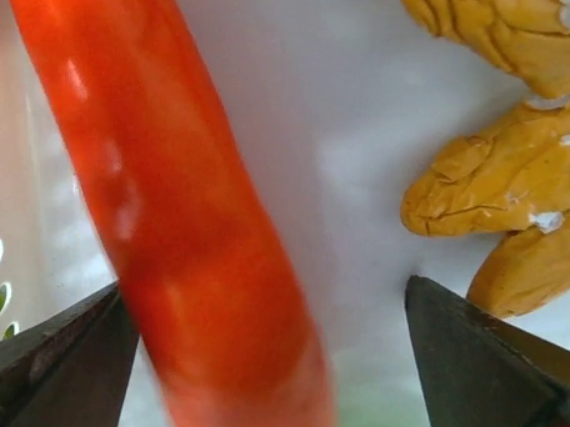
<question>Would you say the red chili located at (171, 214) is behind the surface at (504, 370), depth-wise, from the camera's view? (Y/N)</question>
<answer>Y</answer>
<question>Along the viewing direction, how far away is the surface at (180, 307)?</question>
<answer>about 4.4 inches</answer>
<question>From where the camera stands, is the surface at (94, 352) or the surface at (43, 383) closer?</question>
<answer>the surface at (43, 383)</answer>
